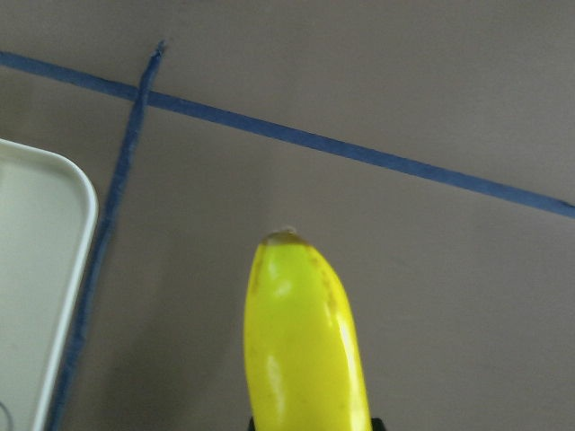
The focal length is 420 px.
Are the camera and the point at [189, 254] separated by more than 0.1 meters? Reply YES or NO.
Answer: YES
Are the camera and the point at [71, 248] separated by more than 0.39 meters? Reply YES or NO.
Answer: NO
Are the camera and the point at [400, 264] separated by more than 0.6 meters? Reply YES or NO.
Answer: NO
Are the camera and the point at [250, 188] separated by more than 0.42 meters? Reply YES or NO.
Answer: NO
